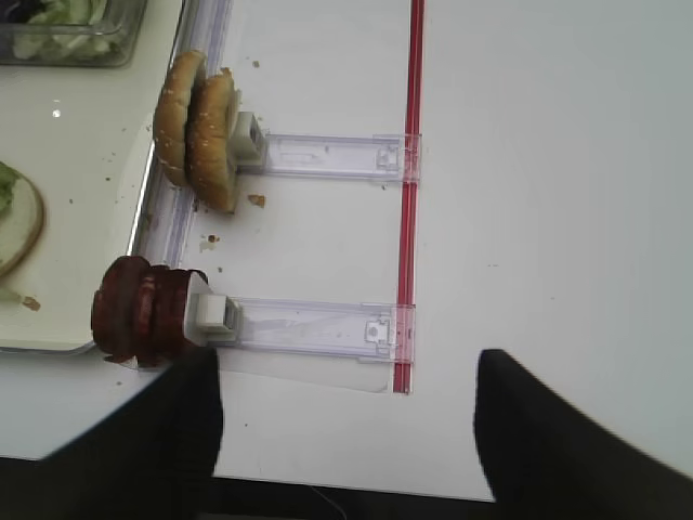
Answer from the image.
Question: Camera distance of the patties located at (141, 309) in meters? A rough figure will do.
Answer: 0.30

Question: depth of the point at (59, 432)
Answer in meters. A rough figure will do.
Answer: 0.34

Question: I'd like the distance from the camera to the point at (473, 311). Answer in meters. A rough figure will do.
Answer: 0.35

Question: The point at (437, 61): how much farther than the point at (439, 296) in meters? A rough figure will do.
Answer: 0.07

Question: Does the camera see the point at (668, 168) at a greater distance than the point at (222, 118)? True or false?
Answer: True.

Question: What depth would a depth sensor at the camera report for the point at (52, 278) in meters? A rough figure will do.
Answer: 0.37

